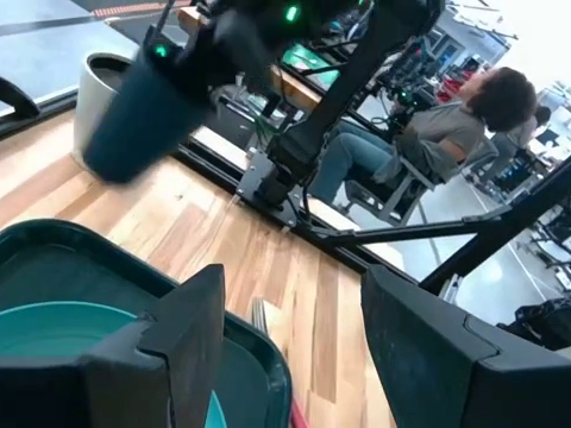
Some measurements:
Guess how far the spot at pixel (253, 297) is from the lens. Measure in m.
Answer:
0.539 m
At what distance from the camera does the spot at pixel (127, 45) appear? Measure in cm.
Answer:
297.2 cm
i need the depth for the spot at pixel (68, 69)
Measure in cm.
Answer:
226.5 cm
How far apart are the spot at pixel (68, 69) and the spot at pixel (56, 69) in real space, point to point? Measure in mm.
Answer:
85 mm
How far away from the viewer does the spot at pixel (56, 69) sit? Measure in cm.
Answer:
219.1 cm
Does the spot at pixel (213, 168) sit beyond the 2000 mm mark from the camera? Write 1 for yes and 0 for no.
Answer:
0
